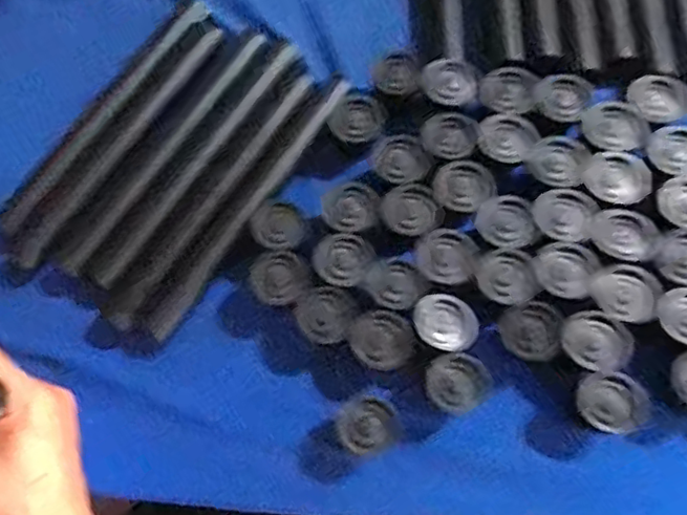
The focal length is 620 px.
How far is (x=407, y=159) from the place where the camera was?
0.415 m

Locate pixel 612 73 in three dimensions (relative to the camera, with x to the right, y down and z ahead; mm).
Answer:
(178, -122, 436)

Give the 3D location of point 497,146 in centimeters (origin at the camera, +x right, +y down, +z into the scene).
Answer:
(10.0, -7.2, 41.7)

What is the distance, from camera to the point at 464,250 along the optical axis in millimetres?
394

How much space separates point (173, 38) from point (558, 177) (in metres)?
0.289

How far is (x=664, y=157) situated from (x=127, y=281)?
354 mm

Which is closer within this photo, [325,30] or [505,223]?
[505,223]

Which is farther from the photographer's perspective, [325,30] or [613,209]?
[325,30]

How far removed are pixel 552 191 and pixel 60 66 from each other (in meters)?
0.367

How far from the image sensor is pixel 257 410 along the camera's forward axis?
0.393 metres

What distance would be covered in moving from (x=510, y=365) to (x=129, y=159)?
286 millimetres

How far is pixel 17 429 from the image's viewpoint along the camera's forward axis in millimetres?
305

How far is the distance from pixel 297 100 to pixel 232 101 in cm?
4.6

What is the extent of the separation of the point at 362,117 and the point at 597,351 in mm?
210

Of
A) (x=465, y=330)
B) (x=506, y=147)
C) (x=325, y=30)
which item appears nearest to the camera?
(x=465, y=330)

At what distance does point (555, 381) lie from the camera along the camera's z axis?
1.207 feet

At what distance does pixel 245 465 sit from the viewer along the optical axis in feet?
1.259

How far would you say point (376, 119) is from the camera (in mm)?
427

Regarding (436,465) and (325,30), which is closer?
(436,465)

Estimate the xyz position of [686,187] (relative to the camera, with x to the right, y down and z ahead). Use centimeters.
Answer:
(21.3, -4.3, 40.6)

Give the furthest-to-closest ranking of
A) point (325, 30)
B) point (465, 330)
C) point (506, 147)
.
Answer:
point (325, 30) > point (506, 147) > point (465, 330)

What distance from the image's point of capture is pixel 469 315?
37.7 centimetres

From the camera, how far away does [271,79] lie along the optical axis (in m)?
0.448
